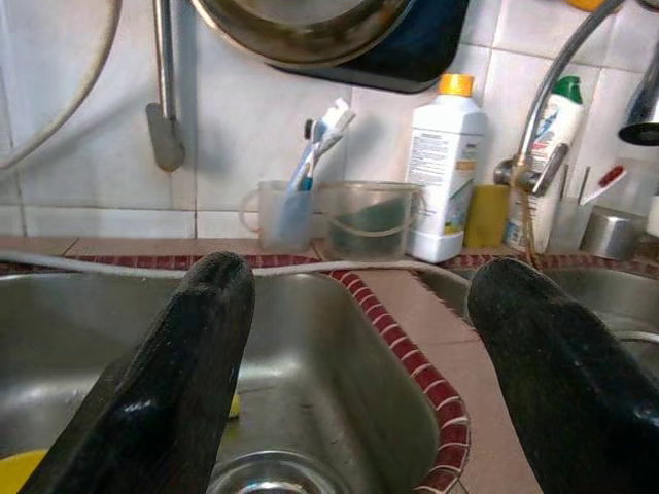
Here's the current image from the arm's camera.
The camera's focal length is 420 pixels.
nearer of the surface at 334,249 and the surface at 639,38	the surface at 334,249
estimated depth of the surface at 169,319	3 inches
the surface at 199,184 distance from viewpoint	20 inches
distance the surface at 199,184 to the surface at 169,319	19 inches
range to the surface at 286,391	19 inches
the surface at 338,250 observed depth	19 inches
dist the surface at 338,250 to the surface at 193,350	16 inches
